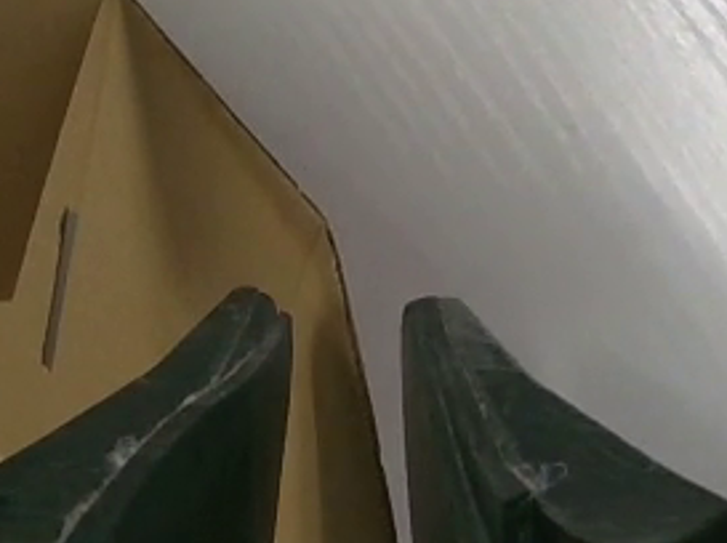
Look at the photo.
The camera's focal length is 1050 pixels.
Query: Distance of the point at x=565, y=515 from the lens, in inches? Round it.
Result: 3 inches
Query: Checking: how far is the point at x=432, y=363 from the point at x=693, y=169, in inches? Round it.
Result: 5 inches
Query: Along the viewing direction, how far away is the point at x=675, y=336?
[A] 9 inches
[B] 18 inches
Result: A
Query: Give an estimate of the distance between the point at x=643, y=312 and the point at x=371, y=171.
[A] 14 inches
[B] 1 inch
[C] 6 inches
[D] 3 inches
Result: D
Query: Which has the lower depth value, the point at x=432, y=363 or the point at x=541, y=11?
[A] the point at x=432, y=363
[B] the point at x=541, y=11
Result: A
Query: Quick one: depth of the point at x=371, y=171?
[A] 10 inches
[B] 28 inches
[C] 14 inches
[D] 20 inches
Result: A
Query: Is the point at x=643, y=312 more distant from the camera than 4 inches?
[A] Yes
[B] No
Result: A
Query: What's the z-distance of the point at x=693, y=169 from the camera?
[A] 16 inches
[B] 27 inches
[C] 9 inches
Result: C
